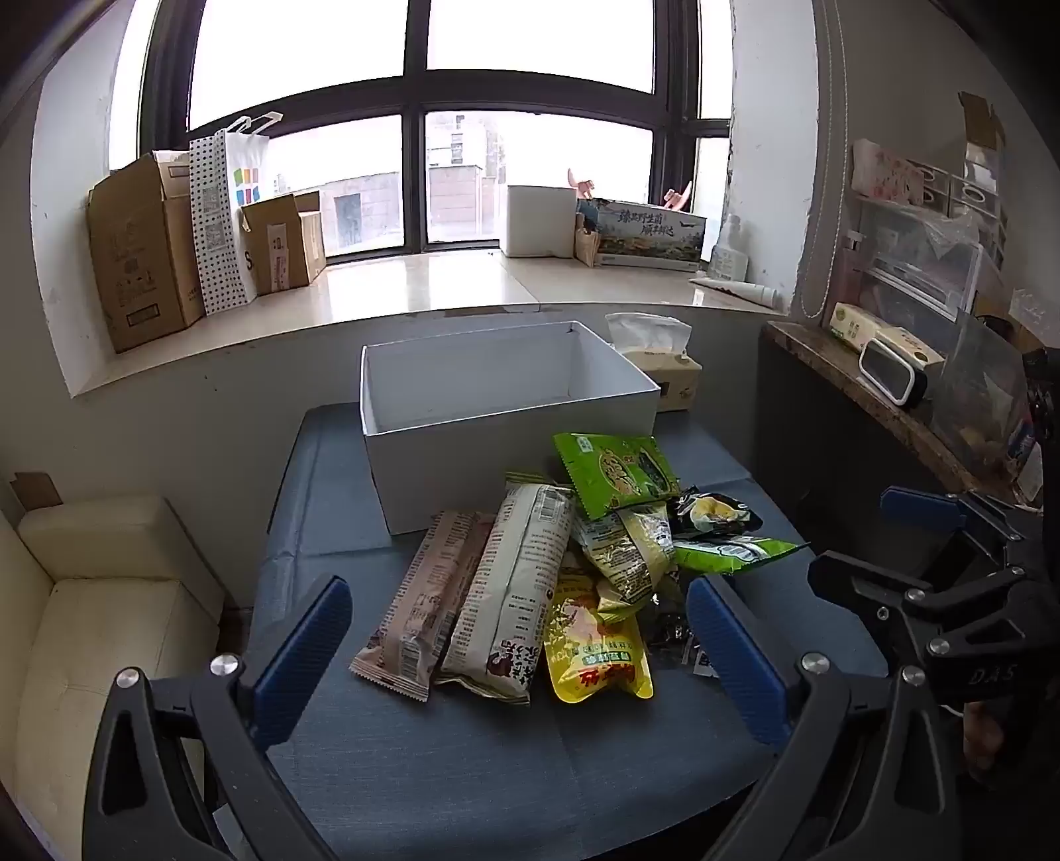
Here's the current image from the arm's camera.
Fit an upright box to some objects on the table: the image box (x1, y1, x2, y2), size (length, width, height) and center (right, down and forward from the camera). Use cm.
white snack package: [437, 479, 574, 703], [15.4, 6.2, 7.9], [-1.1, 12.2, 28.7] cm

